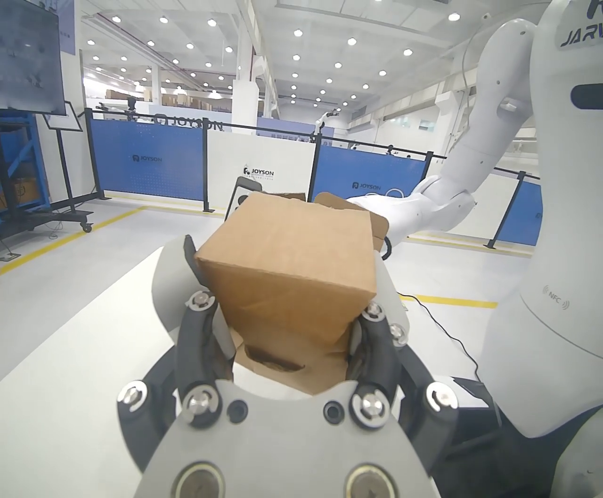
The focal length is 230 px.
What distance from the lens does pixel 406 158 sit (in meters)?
2.916

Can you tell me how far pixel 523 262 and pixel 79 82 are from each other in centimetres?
614.1

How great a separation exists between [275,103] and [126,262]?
631.4 cm

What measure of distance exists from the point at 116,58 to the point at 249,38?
104.42 inches

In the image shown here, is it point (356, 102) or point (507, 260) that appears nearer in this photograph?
point (507, 260)

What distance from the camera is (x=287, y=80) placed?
6.096 meters

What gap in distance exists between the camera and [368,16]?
406.1cm

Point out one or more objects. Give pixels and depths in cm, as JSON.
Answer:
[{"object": "carton", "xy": [292, 264], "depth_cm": 9.1}]

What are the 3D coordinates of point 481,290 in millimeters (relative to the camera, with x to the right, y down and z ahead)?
(1817, 346, 2034)

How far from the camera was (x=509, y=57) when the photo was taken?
30.0 cm

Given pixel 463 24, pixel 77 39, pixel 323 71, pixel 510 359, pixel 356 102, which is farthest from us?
pixel 356 102

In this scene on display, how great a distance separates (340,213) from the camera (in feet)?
0.390

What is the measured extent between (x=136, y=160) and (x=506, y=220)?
17.627ft

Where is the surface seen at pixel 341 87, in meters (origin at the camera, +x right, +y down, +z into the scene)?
(1.481, -4.593, 6.058)

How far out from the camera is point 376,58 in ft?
16.414

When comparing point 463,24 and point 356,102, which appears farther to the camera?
point 356,102

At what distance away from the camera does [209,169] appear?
3011 mm

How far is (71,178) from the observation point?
2.648 meters
